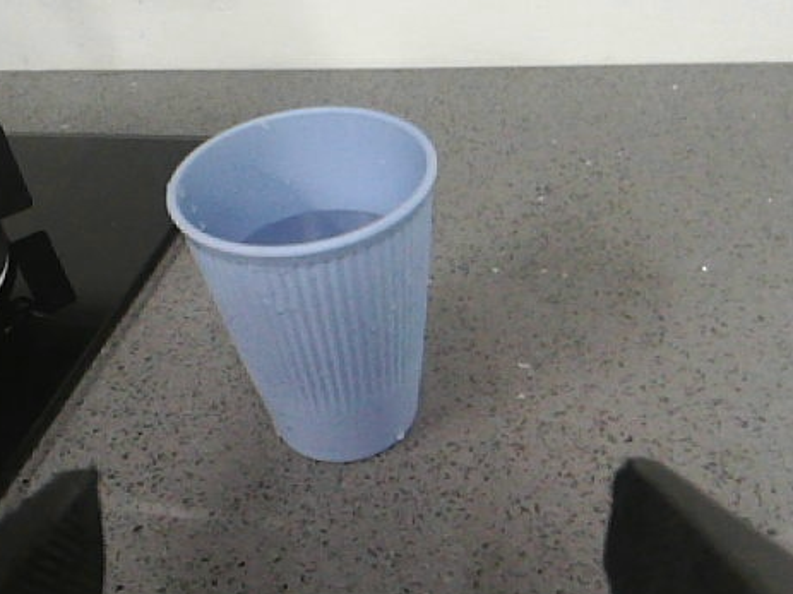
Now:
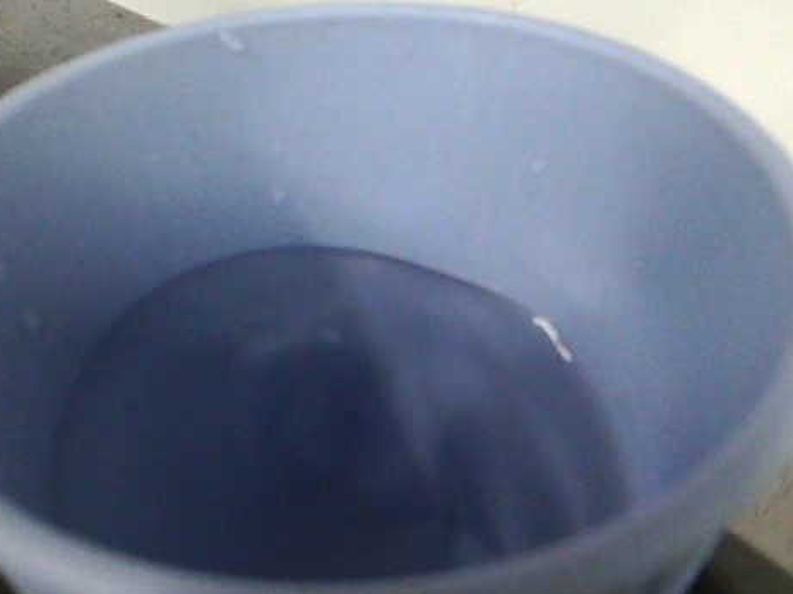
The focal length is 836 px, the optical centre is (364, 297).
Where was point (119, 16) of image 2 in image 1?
[10, 73]
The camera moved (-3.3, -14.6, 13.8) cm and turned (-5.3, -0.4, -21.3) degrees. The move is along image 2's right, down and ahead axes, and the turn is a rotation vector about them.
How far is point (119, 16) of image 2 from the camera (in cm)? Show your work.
In image 1: (10, 73)
Lens distortion: small
With the camera's turn undone = (10, 73) rotated by (5.3, 0.4, 21.3) degrees = (127, -128)
Disparity in y = -128 - 16 = -144 px
Pixels from centre = -128 - 297 = -425 px
Depth = (focal length × move down - pixels from centre × move ahead) / disparity = (836 × (-14.6) - (-425) × 13.8) / (-144) = (-12205.6 - (-5865)) / (-144) = -6340.6 / (-144) = 44.0 cm
